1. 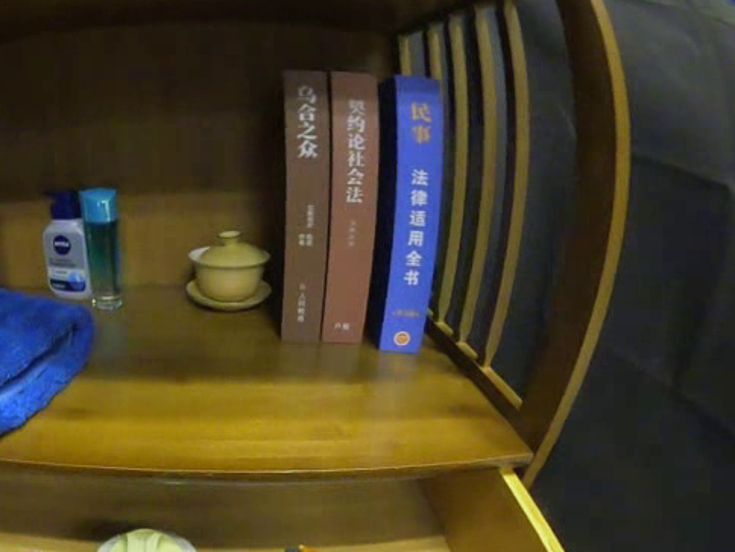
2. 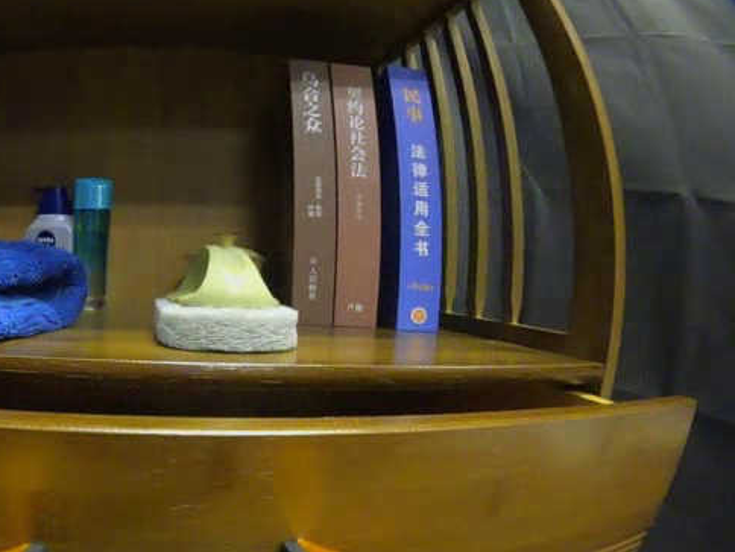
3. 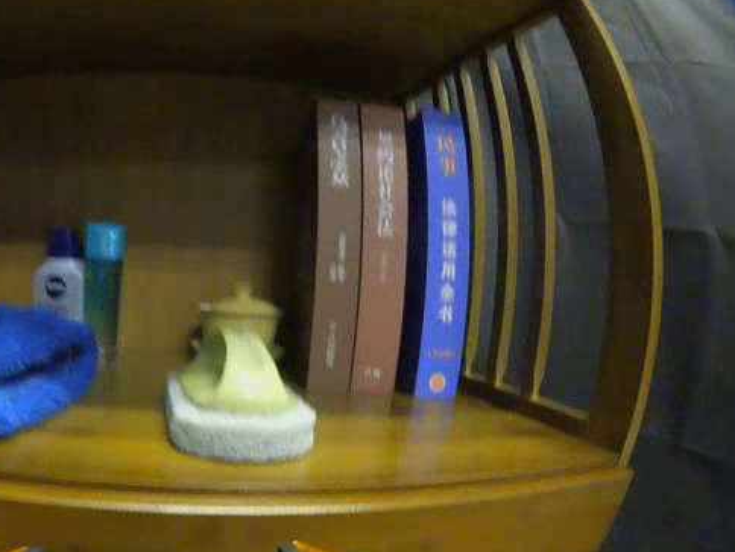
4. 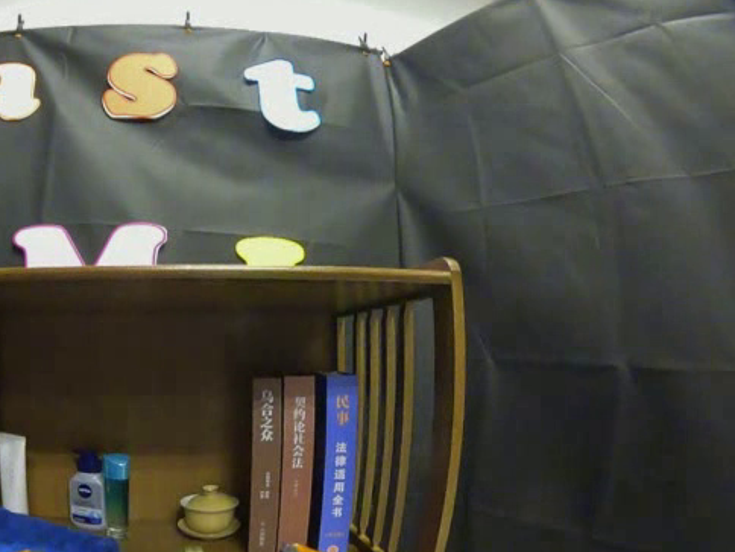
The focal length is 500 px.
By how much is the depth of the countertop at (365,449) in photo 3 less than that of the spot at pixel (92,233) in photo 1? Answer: 188 millimeters.
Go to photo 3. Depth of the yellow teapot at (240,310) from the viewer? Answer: 433 millimeters.
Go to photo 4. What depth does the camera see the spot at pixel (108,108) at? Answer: 1129 millimeters.
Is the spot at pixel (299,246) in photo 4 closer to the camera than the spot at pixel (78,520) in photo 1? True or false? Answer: False.
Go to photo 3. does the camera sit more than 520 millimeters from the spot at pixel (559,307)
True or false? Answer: True.
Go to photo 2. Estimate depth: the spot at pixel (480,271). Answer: 435 millimeters.
